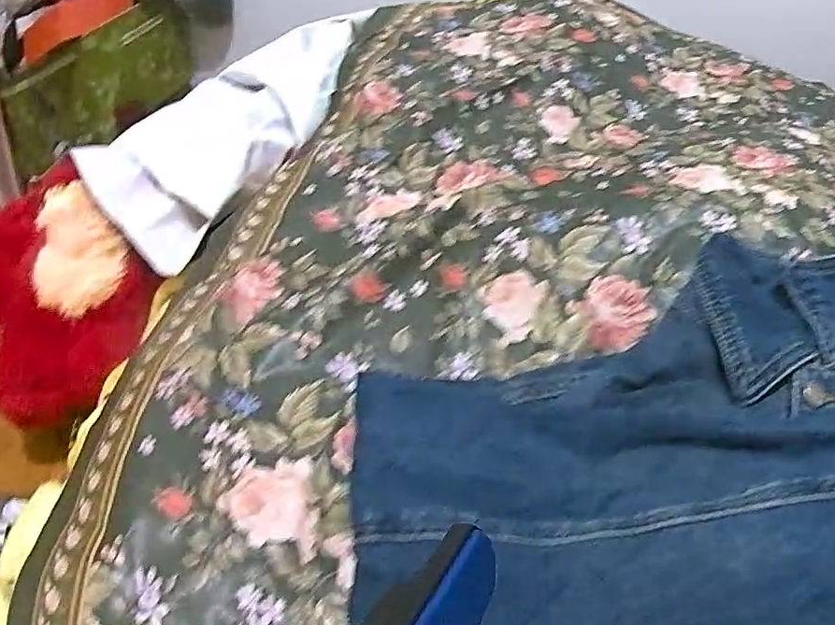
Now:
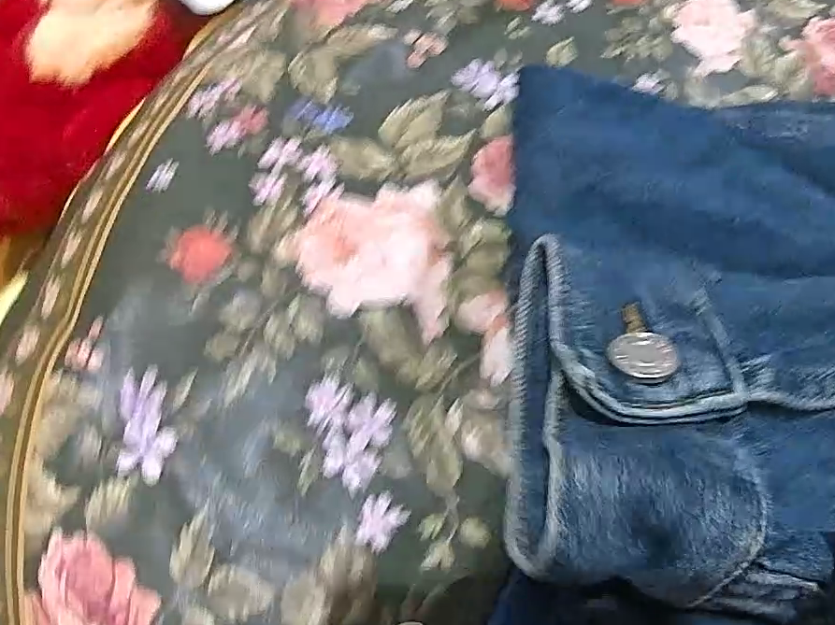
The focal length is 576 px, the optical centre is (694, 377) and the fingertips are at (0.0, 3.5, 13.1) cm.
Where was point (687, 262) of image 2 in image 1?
[455, 513]
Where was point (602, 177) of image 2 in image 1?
[399, 459]
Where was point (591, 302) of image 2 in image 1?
[390, 547]
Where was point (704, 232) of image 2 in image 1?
[467, 491]
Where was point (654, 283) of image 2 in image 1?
[431, 530]
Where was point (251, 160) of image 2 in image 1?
[199, 437]
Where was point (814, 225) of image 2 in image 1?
[550, 477]
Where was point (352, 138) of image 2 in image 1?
[260, 422]
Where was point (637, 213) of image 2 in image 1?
[422, 480]
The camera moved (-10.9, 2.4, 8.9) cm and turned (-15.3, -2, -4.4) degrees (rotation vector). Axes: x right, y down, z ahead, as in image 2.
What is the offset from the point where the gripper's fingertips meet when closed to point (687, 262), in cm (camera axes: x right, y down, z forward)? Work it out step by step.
Same point in image 1: (455, 513)
Lens distortion: too large to triangulate
Depth by eye ≈ 18.1 cm
Right of the camera = (x − centre x) × depth / focal length = (687 − 694) × 18.1 / 576 = -0.2 cm
Down from the camera = (y − centre y) × depth / focal length = (262 − 377) × 18.1 / 576 = -3.6 cm
Offset = (right, down, depth) − fingertips = (-0.2, -3.6, 18.1) − (0.0, 3.5, 13.1) = (-0.2, -7.1, 5.0) cm
Would closing now pinch that exact spot? no
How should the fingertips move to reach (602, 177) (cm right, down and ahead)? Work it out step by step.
Same point in image 1: (399, 459)
Lens distortion: too large to triangulate
Depth by eye ≈ 17.7 cm
Right of the camera ≈ -3.0 cm
Down from the camera ≈ -6.5 cm
Offset = (right, down, depth) − fingertips = (-3.0, -6.5, 17.7) − (0.0, 3.5, 13.1) = (-3.0, -10.0, 4.6) cm
Would closing now pinch that exact spot? no
